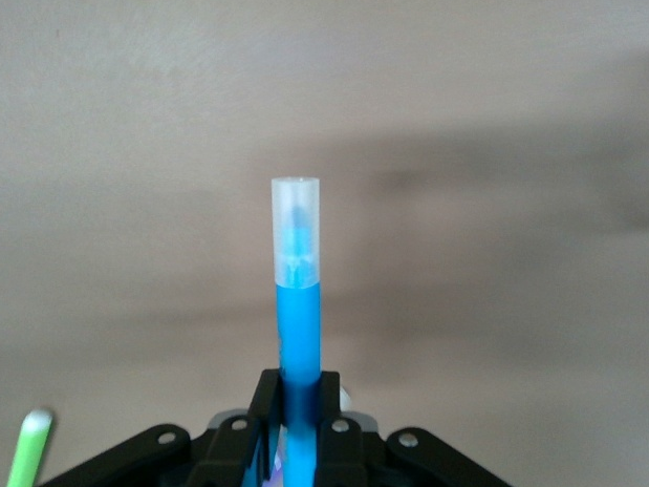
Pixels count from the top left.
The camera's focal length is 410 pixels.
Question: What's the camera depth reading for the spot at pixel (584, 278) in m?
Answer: About 0.229 m.

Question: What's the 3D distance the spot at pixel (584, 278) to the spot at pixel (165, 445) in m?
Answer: About 0.230 m.

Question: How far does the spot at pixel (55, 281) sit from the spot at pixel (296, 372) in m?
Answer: About 0.183 m.

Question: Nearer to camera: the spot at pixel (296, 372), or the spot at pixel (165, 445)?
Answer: The spot at pixel (165, 445).

